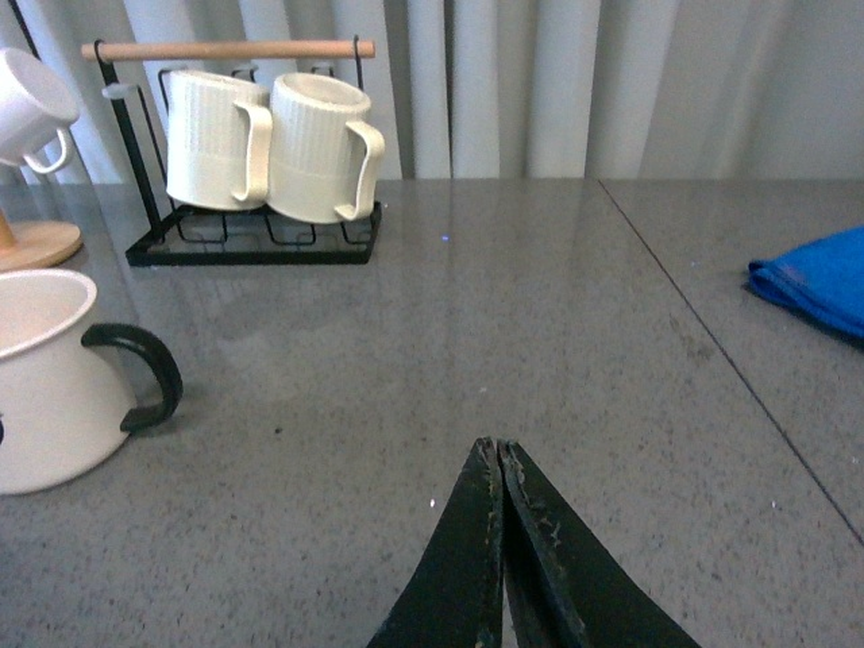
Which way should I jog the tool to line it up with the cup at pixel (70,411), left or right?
Left.
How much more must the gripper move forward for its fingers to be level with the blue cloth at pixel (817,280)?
30.7 cm.
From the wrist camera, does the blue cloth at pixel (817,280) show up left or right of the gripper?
Right.
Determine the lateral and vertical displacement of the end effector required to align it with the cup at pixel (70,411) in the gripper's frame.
Left 18.7 cm; down 9.7 cm.
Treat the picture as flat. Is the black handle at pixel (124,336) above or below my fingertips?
Above.
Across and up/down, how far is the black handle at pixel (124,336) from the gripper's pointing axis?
Left 16.1 cm; down 6.6 cm.
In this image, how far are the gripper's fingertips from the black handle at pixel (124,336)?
23.1 cm.
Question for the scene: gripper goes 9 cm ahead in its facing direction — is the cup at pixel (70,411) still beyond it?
Yes.
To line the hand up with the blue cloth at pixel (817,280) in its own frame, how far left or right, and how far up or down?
Right 29.3 cm; down 10.5 cm.
